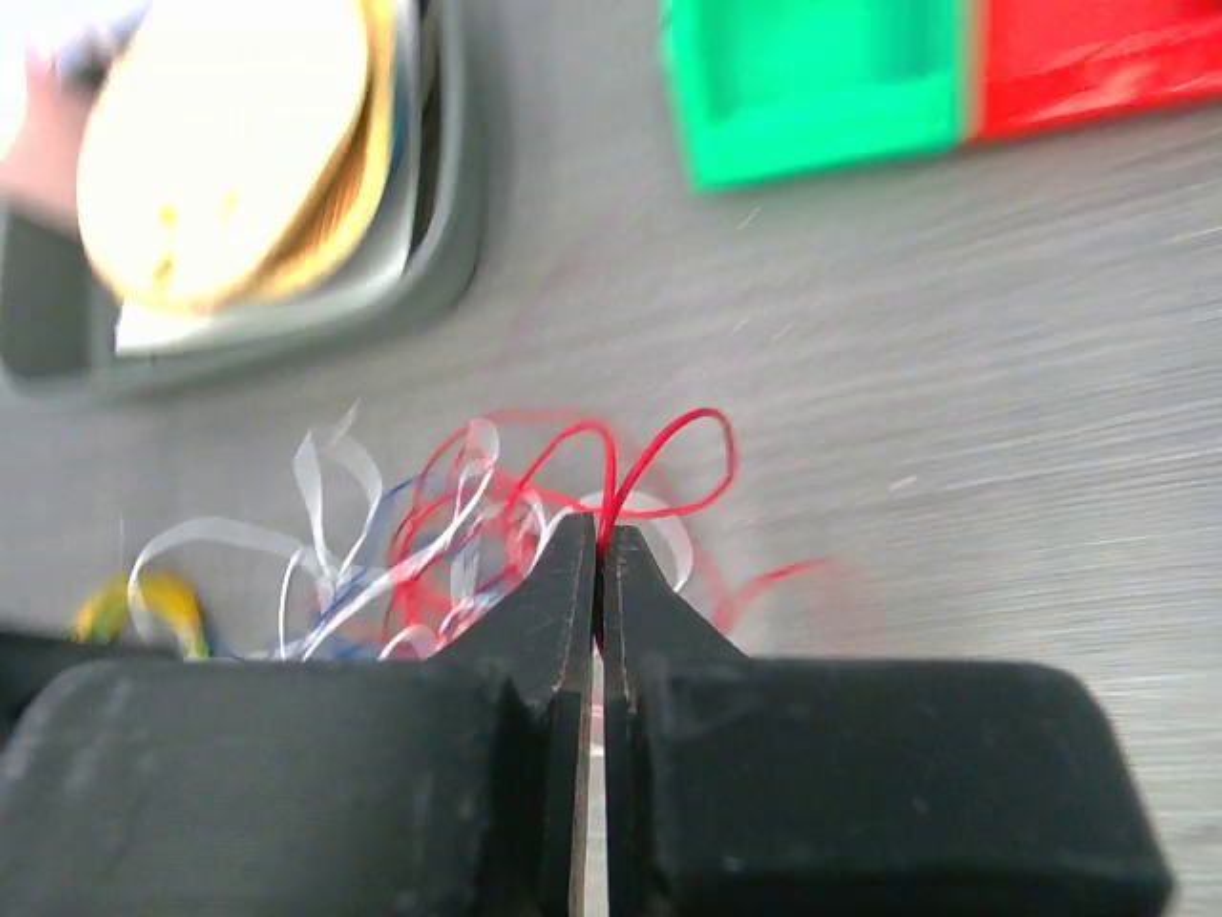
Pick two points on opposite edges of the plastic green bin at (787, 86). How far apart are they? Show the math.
True size: about 12.4 cm
Opposite edges: (671, 94), (967, 94)
Size in pixels = 967 - 671 = 296 px
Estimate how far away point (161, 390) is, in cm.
49.1
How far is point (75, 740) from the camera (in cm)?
3.2
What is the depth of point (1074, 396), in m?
0.308
